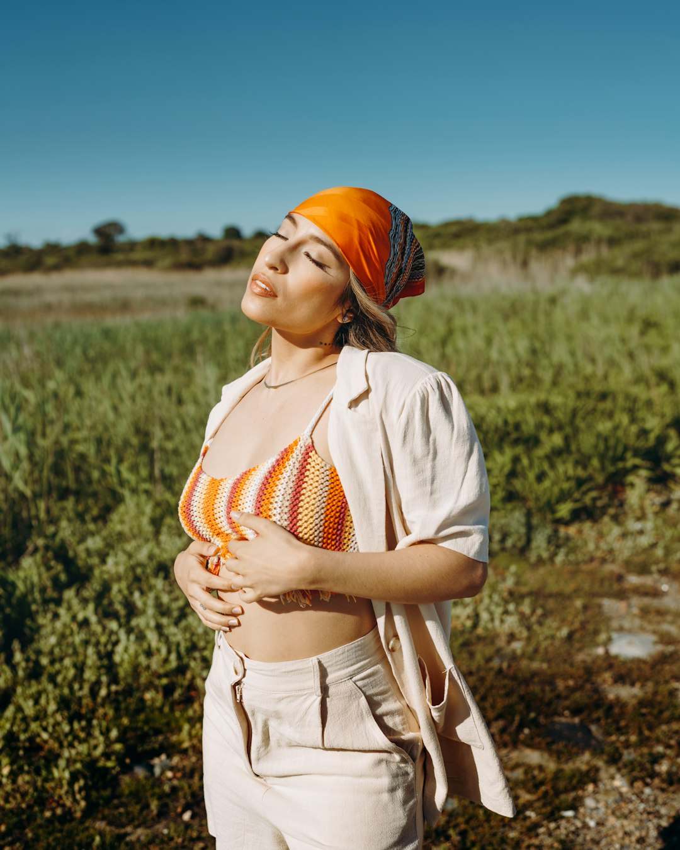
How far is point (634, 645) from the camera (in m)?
3.705
